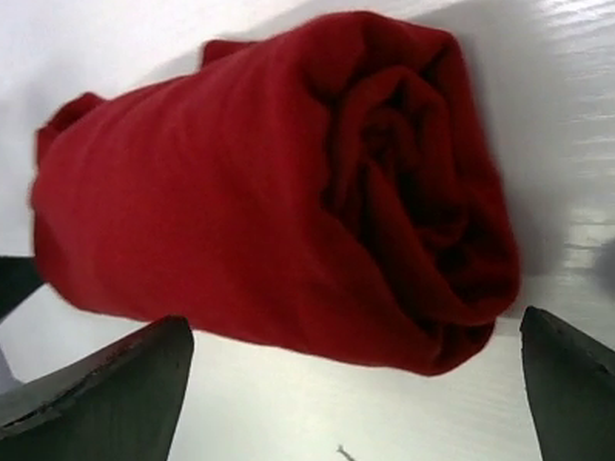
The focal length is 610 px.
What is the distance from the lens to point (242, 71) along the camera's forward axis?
6.13 inches

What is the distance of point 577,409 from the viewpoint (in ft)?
0.343

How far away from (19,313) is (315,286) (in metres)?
0.568

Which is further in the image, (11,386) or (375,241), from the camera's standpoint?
(11,386)

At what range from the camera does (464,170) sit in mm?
158

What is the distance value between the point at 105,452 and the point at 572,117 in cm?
12.2

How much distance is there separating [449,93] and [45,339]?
532 mm

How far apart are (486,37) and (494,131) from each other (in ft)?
0.079

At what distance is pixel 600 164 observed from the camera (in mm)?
139

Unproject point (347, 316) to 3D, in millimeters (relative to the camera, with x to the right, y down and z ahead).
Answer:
(10, 21, 145)

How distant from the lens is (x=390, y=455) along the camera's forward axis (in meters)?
0.242

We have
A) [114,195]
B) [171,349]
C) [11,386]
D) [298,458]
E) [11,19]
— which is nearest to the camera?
[171,349]

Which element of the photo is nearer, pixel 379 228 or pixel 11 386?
pixel 379 228

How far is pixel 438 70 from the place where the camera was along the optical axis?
15.4 cm

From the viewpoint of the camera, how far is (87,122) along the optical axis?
0.252 m

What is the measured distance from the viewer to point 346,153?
0.140 metres

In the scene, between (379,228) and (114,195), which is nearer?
(379,228)

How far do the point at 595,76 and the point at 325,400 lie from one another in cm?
18.0

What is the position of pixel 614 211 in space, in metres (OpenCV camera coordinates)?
(0.074, -0.005, 0.140)

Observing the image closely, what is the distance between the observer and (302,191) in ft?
0.454

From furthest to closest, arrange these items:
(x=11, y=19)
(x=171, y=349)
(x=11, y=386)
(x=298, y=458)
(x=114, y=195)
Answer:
1. (x=11, y=386)
2. (x=11, y=19)
3. (x=298, y=458)
4. (x=114, y=195)
5. (x=171, y=349)

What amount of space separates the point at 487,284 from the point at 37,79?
329 millimetres

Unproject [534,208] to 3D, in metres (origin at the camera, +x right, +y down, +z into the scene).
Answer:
(0.060, -0.006, 0.157)
